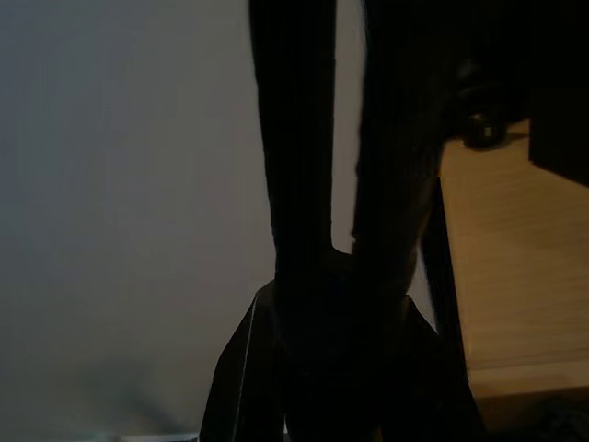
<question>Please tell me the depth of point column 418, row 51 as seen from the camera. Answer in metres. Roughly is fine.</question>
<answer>It's about 0.08 metres away.</answer>
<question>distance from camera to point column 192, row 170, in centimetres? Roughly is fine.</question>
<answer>That's 38 centimetres.</answer>
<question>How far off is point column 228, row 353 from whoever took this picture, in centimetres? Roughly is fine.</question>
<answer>It's roughly 7 centimetres from the lens.</answer>
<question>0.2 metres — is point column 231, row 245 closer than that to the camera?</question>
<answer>No</answer>
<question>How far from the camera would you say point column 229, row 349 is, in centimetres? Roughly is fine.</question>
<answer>I'd estimate 7 centimetres.</answer>
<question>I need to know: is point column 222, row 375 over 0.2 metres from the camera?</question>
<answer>No</answer>
